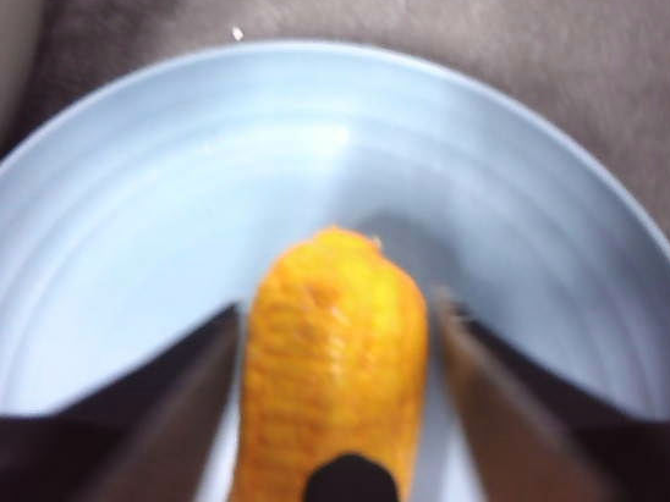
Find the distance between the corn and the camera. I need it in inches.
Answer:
Around 4.0 inches
